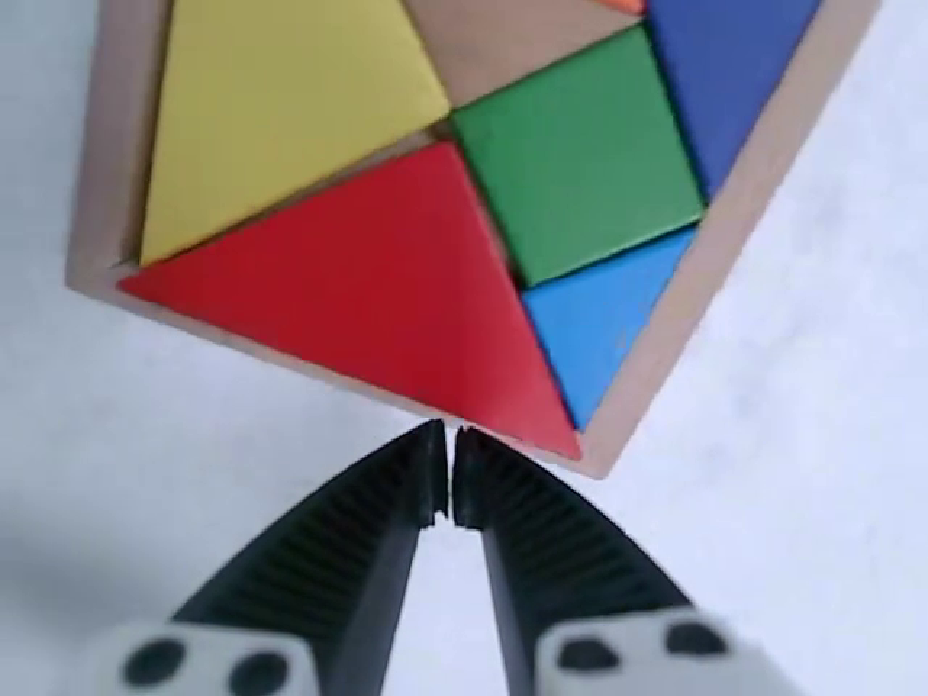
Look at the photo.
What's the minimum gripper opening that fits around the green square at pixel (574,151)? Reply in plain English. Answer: I'd say 36 millimetres.
